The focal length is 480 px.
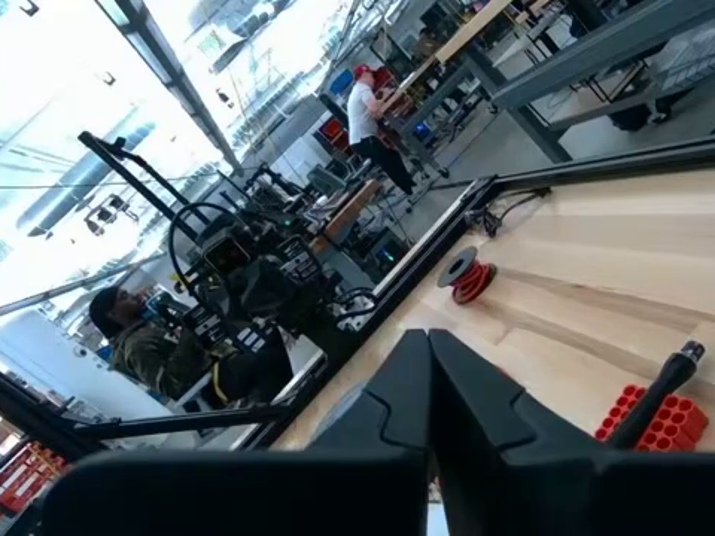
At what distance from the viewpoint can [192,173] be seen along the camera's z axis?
466.3cm

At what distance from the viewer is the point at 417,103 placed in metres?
4.620

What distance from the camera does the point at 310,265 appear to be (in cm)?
61.9

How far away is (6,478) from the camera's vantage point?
368.0 centimetres

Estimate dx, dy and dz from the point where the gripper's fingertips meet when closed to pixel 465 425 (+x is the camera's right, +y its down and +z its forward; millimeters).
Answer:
(-1, 6, -38)

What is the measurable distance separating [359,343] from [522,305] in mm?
339

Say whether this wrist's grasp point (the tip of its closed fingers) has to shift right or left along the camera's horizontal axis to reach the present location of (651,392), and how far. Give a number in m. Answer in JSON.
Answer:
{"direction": "right", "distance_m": 0.148}

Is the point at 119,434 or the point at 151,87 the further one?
the point at 151,87

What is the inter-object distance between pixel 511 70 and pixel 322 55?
3.226m

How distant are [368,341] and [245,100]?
456.8cm

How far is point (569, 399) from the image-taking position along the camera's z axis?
331 millimetres

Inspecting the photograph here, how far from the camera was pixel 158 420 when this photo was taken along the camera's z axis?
736mm

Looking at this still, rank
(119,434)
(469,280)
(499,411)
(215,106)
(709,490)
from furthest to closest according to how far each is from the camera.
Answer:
(215,106) > (119,434) > (469,280) > (499,411) > (709,490)

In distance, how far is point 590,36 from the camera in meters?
1.461

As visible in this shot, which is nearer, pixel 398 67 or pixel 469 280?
pixel 469 280

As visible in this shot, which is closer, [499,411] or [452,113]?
[499,411]

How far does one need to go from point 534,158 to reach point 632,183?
292.0 centimetres

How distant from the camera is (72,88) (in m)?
3.673

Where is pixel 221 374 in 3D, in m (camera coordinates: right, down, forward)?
(-0.644, 0.506, 2.335)

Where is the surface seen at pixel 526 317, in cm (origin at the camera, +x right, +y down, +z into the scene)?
(16.2, 4.8, 45.3)

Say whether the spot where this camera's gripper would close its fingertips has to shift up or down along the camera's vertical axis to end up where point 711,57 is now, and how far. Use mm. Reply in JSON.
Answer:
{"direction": "up", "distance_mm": 596}

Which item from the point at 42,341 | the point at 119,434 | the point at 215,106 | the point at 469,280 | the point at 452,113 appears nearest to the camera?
the point at 469,280

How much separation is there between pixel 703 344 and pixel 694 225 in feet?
0.408

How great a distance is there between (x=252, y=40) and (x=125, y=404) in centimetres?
361.7

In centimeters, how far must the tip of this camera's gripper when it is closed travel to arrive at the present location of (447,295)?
55.0

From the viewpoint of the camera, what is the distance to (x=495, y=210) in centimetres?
72.6

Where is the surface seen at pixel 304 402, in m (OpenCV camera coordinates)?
(-0.081, 0.211, 0.762)
